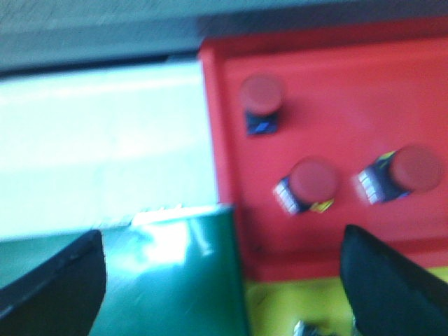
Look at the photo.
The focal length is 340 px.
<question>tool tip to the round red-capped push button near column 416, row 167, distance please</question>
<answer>About 8.2 in from the round red-capped push button near column 416, row 167.</answer>
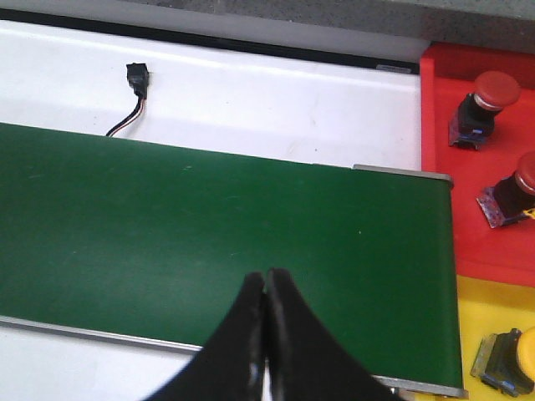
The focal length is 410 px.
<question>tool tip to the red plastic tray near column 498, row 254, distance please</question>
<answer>About 12.6 in from the red plastic tray.</answer>
